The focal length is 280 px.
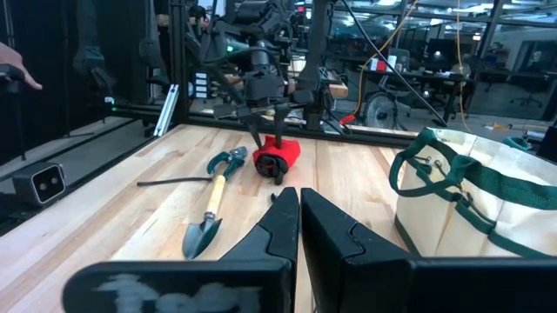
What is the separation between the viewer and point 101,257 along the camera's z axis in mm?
313

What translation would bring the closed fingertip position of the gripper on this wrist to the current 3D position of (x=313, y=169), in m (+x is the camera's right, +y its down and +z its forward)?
(0.064, 0.009, 0.471)

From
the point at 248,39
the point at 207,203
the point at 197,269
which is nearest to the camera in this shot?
the point at 197,269

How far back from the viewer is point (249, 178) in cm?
51.8

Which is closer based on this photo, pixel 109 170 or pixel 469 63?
pixel 109 170

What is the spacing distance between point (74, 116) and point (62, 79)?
1.244 feet

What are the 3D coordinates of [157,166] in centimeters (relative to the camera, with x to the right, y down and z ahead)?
(-22.4, 2.0, 53.0)

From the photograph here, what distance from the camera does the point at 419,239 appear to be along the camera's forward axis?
359 millimetres

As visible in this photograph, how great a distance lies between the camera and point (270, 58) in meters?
0.483

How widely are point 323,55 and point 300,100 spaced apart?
8.12 inches

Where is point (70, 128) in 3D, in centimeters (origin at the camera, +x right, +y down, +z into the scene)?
(-202.1, -26.7, 273.3)

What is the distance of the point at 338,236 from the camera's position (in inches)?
2.71

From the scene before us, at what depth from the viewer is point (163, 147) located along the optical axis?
617mm

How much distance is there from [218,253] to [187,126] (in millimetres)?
497

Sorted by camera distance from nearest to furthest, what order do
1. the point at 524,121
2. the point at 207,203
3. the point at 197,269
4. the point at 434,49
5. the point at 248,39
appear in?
the point at 197,269
the point at 207,203
the point at 248,39
the point at 434,49
the point at 524,121

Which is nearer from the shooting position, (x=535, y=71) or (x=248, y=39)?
(x=248, y=39)

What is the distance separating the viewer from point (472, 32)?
12.848 ft

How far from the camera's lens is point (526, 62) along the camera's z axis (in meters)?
4.041

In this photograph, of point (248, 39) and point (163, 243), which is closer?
point (163, 243)

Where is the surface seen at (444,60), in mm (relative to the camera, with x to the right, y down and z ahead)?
(2373, -1352, 3980)

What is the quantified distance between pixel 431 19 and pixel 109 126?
4.275 m

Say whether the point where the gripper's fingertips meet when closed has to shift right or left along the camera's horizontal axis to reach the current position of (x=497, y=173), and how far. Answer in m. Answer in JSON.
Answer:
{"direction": "right", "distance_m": 0.178}

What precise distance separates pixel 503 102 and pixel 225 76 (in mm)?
5194

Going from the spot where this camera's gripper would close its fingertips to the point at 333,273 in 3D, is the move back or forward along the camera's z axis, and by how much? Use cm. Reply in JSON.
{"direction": "back", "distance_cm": 4.1}

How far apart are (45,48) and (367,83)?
10.873 feet

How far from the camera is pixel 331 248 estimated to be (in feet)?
0.227

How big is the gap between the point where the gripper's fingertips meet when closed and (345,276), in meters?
0.049
